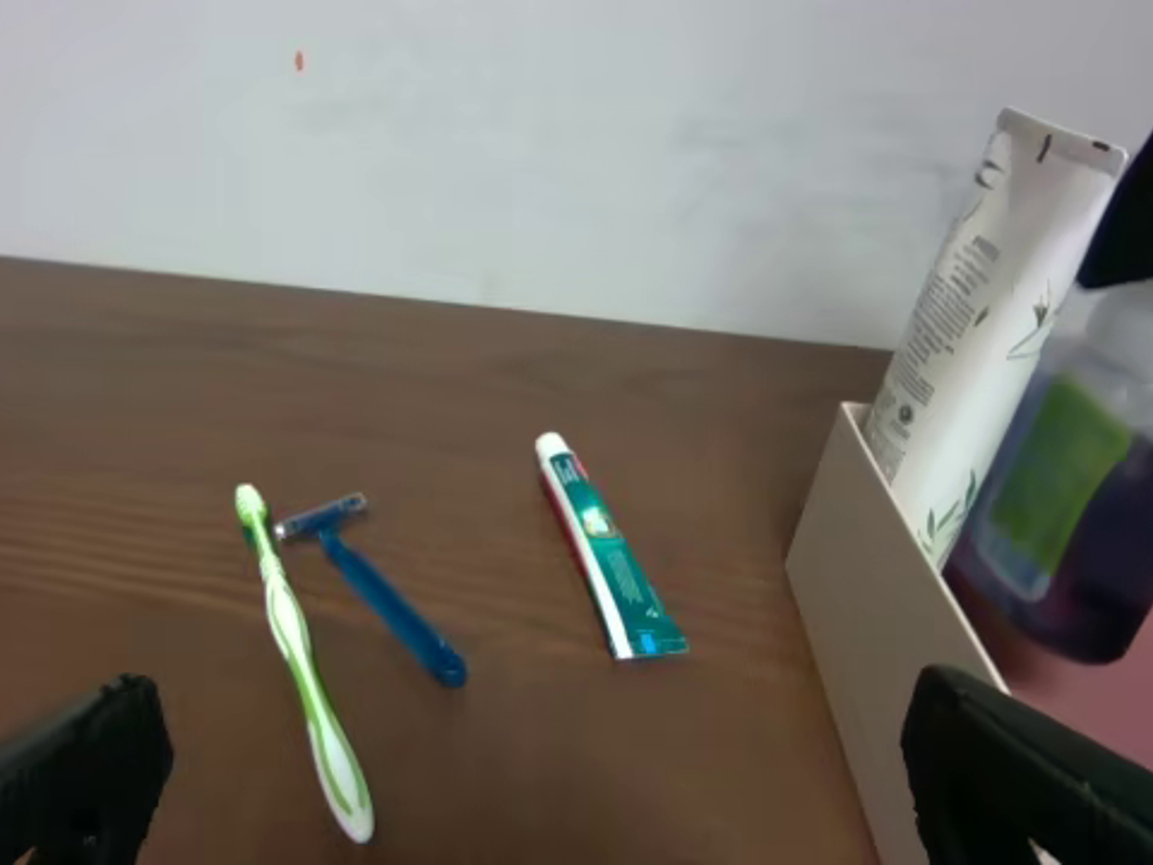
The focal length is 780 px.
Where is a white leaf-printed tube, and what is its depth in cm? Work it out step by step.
Location: (1010, 255)
Endpoints: (917, 308), (1035, 360)
Apparent span = √((1035 - 917)² + (360 - 308)²) = 129 px
True span ≈ 4.5 cm
Distance = focal length · true span / apparent span = 780 · 4.5 / 129 = 27.2 cm
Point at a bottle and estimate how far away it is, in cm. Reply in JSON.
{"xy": [1127, 448], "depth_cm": 24.7}
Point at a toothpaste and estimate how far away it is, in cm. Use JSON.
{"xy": [637, 623], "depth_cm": 32.3}
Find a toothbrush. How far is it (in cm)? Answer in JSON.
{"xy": [344, 782], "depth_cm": 25.1}
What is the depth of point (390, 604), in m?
0.326
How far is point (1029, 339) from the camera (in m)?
0.250
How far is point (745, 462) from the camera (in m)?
0.455
